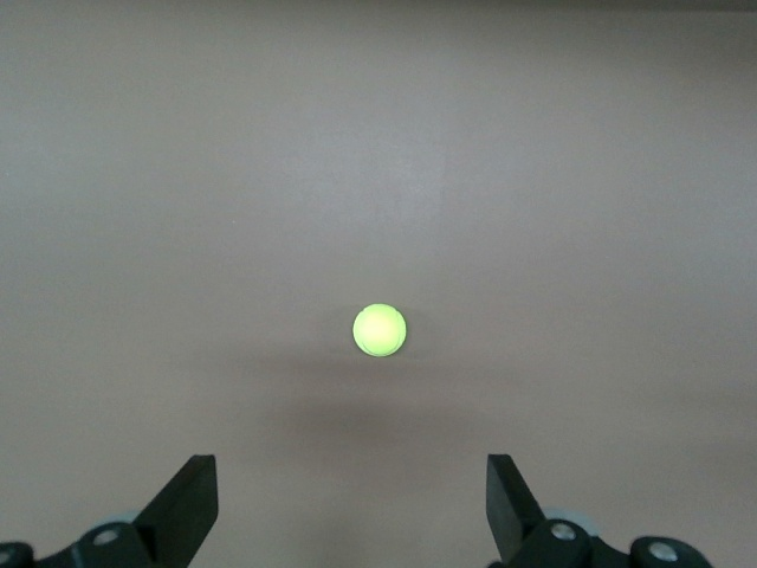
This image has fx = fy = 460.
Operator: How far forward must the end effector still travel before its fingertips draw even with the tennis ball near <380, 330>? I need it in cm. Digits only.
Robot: 39.3
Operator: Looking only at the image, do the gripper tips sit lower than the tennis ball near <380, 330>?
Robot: Yes.
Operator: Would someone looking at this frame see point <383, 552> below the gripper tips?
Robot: Yes.
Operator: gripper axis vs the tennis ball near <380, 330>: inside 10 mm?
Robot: No.
